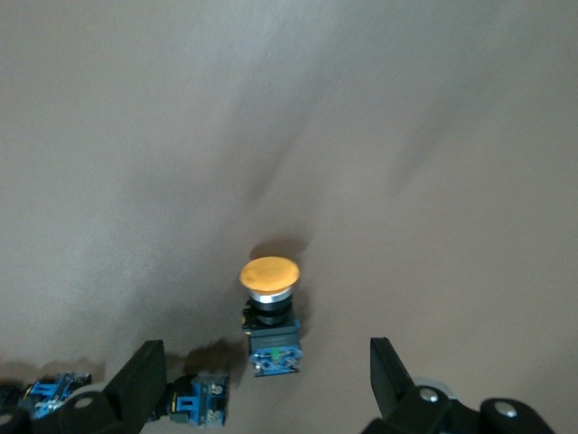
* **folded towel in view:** No
* **depth to the yellow-capped button:** 0.23 metres
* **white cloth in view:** No
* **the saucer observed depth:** No saucer in this image
